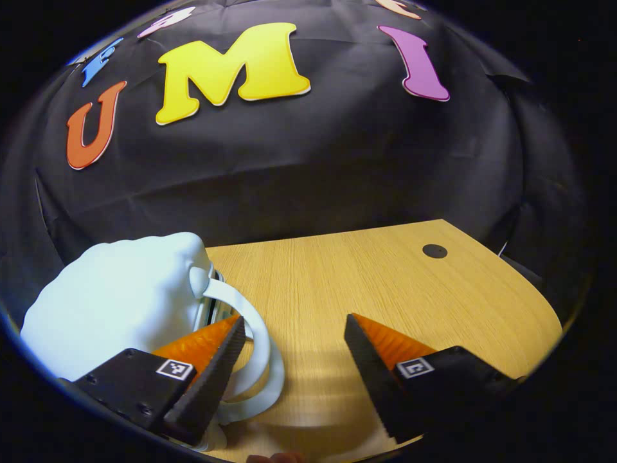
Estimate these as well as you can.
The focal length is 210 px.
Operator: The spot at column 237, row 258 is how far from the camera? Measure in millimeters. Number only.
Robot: 410
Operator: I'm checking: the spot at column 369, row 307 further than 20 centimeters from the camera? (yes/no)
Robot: yes
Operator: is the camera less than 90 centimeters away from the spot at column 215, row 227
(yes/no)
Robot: yes
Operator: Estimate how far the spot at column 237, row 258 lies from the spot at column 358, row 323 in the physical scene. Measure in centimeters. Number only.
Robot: 33.7
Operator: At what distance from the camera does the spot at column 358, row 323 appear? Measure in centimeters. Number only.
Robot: 12.9
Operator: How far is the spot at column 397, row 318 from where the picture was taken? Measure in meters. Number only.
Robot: 0.230
